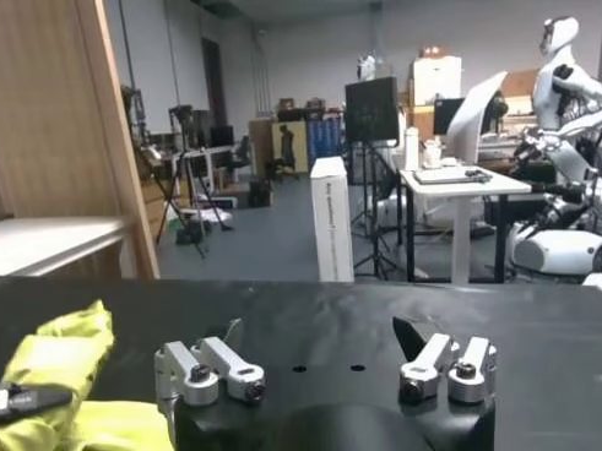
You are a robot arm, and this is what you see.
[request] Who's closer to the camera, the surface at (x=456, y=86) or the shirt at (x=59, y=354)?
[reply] The shirt at (x=59, y=354) is in front.
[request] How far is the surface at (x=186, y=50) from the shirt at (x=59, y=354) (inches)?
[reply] Around 304.7 inches.
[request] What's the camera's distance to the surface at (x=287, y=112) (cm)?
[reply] Somewhere near 747.9 centimeters.
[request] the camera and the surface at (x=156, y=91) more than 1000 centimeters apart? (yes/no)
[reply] No
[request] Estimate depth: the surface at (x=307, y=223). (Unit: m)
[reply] The camera is 4.319 meters from the surface at (x=307, y=223).
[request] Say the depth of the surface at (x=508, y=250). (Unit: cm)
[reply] Maybe 288.0 centimeters.
